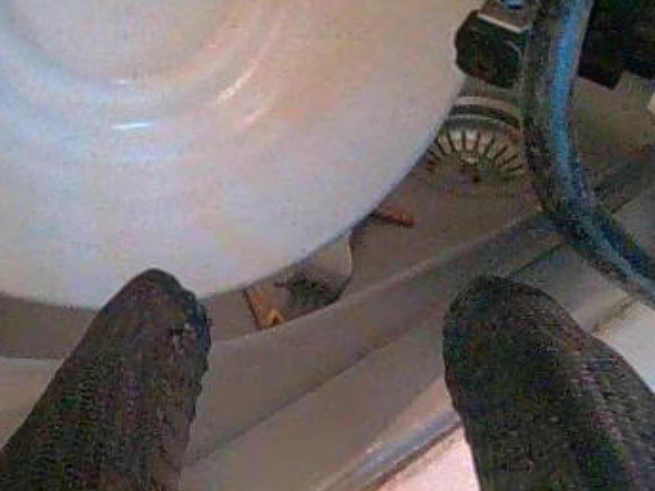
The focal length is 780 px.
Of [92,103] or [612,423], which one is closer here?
[612,423]

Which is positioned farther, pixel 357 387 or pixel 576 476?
pixel 357 387

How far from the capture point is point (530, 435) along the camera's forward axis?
0.079 metres

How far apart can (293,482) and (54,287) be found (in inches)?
3.28

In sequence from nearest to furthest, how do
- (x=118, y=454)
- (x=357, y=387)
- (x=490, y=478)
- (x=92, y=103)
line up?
(x=118, y=454)
(x=490, y=478)
(x=357, y=387)
(x=92, y=103)

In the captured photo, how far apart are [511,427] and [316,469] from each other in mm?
71

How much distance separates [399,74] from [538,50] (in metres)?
0.116

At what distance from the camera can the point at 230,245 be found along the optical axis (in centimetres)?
20.7

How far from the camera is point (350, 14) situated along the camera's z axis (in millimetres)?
206

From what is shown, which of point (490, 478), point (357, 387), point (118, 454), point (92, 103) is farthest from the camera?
point (92, 103)

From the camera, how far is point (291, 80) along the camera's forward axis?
0.705 feet

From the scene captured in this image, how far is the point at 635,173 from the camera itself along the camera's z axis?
8.16 inches

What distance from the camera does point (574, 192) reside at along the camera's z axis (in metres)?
0.092

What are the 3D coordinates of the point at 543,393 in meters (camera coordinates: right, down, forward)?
(0.021, 0.015, 0.077)

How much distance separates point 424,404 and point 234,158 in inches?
3.63

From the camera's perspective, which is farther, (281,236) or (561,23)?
(281,236)

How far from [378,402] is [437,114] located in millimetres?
82

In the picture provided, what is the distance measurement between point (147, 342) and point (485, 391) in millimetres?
40

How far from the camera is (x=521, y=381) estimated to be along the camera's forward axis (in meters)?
0.082

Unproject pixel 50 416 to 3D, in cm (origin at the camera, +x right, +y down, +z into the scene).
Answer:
(-2.6, 1.6, 7.0)

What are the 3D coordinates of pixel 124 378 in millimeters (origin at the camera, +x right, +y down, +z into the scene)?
(-20, 14, 76)

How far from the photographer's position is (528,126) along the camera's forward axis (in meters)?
0.092

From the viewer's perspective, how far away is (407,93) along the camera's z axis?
0.206m
